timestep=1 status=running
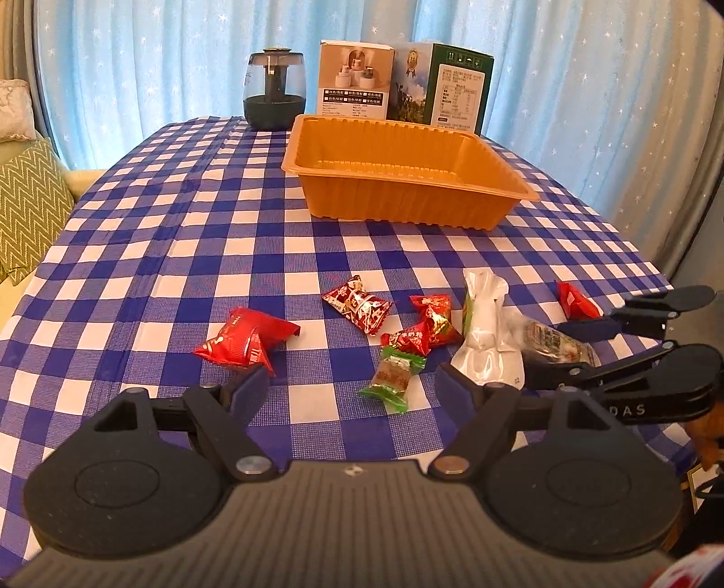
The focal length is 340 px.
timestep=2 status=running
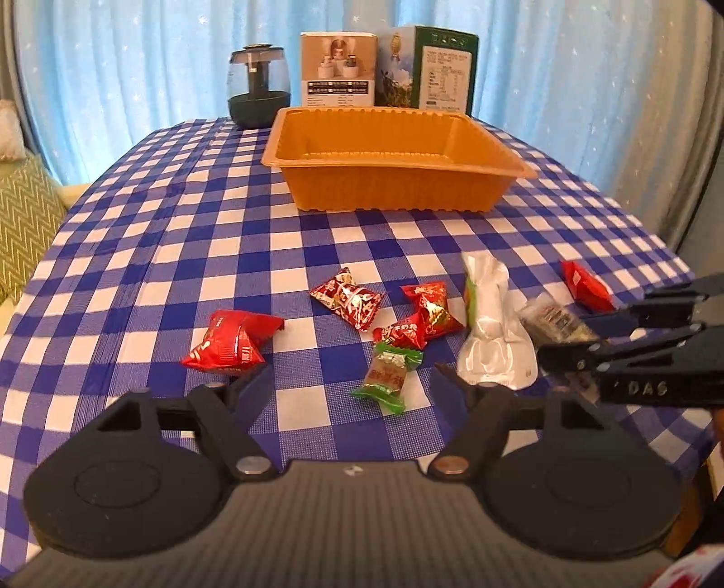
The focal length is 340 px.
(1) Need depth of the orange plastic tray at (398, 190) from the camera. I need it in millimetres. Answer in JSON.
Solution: {"value_mm": 317}
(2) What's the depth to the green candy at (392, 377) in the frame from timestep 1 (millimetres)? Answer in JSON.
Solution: {"value_mm": 197}
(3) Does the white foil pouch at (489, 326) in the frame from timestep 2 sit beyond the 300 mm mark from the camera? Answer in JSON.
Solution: {"value": false}
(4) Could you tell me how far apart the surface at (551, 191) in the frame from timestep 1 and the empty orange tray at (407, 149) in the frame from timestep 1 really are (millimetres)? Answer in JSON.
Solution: {"value_mm": 276}
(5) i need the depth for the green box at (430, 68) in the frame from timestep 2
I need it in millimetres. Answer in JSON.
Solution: {"value_mm": 460}
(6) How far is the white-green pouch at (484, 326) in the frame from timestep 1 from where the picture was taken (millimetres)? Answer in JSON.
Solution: {"value_mm": 224}
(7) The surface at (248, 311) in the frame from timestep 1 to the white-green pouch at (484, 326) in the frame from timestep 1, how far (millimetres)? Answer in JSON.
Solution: {"value_mm": 159}
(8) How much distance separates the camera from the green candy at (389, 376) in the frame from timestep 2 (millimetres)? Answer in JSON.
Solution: {"value_mm": 182}
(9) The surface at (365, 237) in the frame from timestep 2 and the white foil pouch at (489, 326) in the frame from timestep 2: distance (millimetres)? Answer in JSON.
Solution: {"value_mm": 147}
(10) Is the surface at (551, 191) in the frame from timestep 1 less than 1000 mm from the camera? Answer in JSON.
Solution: {"value": true}
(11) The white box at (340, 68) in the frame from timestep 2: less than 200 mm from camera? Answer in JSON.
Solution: {"value": false}
